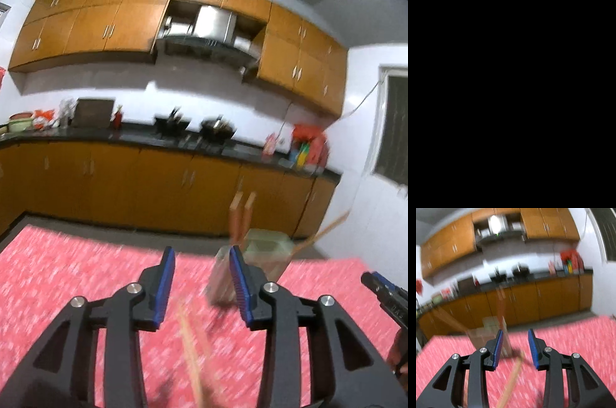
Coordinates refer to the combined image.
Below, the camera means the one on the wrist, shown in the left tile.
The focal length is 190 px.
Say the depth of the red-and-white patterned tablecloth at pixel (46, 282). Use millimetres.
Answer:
~265 millimetres.
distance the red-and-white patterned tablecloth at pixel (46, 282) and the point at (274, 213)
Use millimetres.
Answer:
~1721 millimetres.
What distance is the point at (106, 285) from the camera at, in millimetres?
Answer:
~323 millimetres.
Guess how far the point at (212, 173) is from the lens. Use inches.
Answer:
~56 inches.
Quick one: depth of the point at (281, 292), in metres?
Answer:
~0.07 metres.
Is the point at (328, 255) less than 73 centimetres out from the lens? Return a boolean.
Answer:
False
